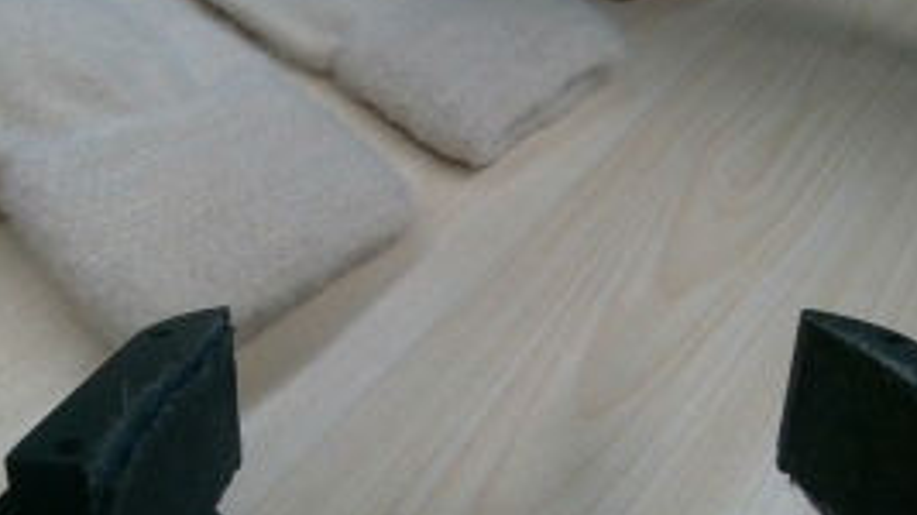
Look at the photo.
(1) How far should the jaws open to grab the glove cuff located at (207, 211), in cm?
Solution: Approximately 7.7 centimetres.
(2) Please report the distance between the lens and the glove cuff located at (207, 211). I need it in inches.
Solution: Around 6.3 inches.
